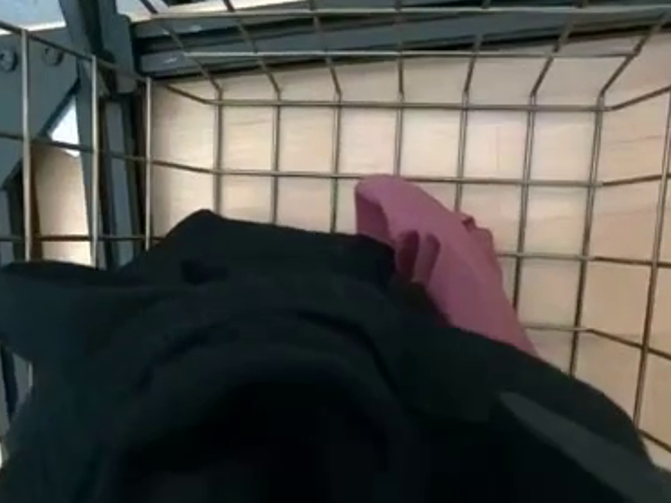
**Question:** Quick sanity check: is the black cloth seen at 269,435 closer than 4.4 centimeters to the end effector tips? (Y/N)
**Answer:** Y

